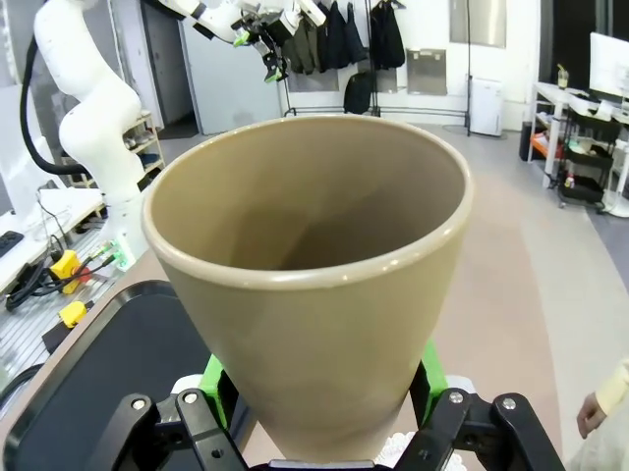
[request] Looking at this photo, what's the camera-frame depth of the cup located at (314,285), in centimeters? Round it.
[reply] 6 centimeters
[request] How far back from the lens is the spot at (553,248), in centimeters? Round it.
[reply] 176 centimeters
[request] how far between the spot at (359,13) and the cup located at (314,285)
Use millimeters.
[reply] 3855 millimeters
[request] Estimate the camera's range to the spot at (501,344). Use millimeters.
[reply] 335 millimeters
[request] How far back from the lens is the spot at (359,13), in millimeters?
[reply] 3050 millimeters
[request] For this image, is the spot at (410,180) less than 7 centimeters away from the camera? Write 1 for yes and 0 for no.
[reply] 0
